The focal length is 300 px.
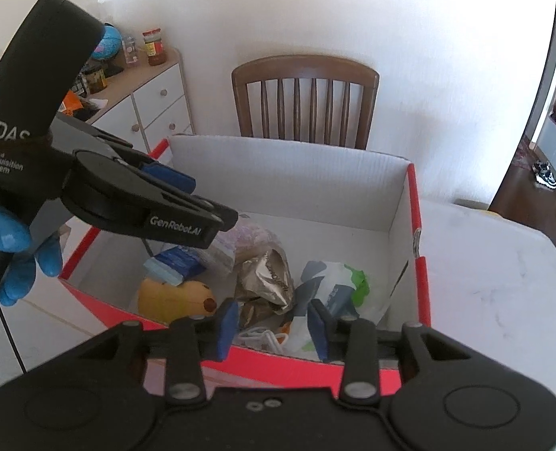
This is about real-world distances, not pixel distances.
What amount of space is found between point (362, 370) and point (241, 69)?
0.91 meters

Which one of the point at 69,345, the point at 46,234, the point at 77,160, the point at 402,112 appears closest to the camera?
the point at 77,160

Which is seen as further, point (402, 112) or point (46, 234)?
point (402, 112)

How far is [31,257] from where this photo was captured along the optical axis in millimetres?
128

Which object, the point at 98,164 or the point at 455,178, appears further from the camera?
the point at 455,178

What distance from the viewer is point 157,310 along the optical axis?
0.811ft

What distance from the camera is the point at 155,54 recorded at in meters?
0.87

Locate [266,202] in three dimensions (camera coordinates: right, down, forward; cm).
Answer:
(-1.4, -2.9, 36.6)

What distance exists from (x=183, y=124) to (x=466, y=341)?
43.92 inches

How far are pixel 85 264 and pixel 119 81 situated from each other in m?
0.87

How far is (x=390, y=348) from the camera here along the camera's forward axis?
0.09 metres

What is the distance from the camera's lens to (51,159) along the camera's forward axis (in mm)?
90

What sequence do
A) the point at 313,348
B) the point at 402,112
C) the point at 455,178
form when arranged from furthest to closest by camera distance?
the point at 455,178 → the point at 402,112 → the point at 313,348

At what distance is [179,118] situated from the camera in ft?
3.39

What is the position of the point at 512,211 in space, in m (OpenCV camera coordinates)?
(1.473, -0.102, 1.449)

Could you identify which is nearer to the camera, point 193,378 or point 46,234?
point 193,378

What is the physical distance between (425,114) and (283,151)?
837 millimetres

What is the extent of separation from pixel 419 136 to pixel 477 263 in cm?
78.9

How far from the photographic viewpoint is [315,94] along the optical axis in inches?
36.04

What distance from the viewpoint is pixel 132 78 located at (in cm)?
82.5

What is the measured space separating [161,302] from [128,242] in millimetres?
80

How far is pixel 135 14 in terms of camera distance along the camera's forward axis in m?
0.82

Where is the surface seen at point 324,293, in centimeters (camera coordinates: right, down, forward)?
(4.0, 5.8, 24.7)
